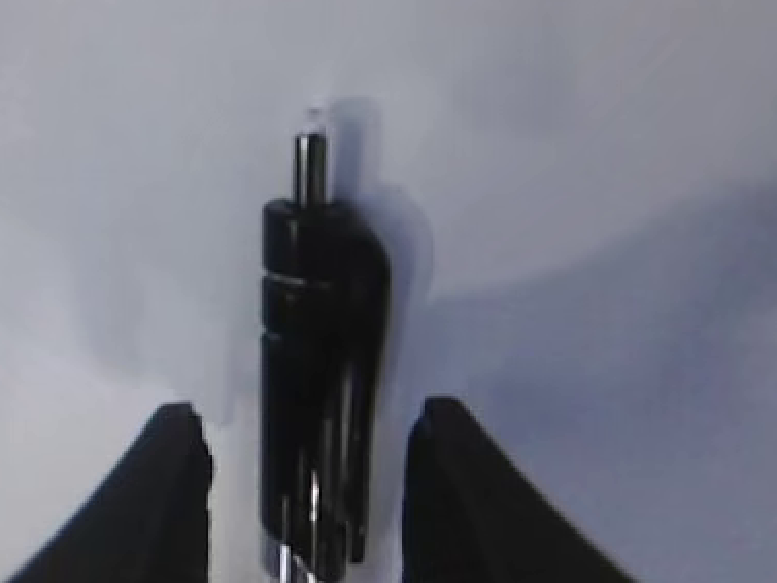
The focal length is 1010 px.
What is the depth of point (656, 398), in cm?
12.7
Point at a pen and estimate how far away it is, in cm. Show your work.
Pixel: (324, 258)
Opposite edges: (262, 438), (369, 439)
Size in pixels = sqrt((369 - 262)**2 + (439 - 438)**2) = 107 px
Real size ~ 1.4 cm
Depth = focal length * real size / size in pixels = 1010 * 1.4 / 107 = 13.2 cm
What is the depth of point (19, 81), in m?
0.131
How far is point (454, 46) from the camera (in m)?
0.120
